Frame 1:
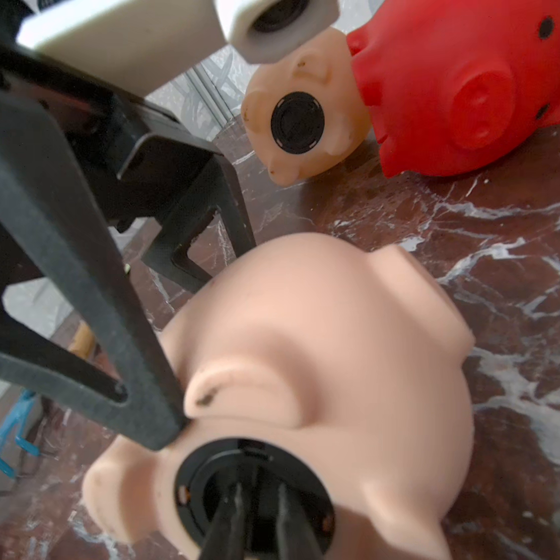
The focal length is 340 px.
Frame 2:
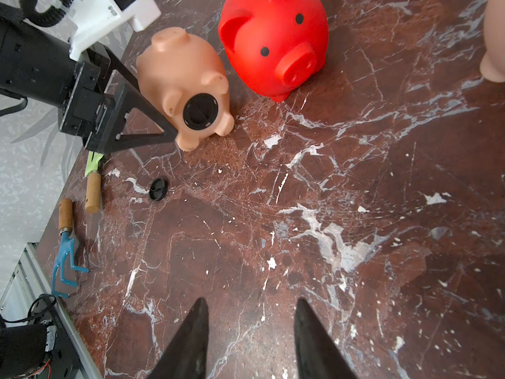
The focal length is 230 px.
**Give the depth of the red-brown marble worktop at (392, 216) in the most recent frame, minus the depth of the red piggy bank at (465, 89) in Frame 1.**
1.1 inches

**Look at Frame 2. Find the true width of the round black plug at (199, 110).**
1.6 inches

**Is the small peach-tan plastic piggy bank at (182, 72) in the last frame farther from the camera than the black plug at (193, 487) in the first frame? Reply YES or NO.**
YES

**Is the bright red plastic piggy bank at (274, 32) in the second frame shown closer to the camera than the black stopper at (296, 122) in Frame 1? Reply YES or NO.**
YES

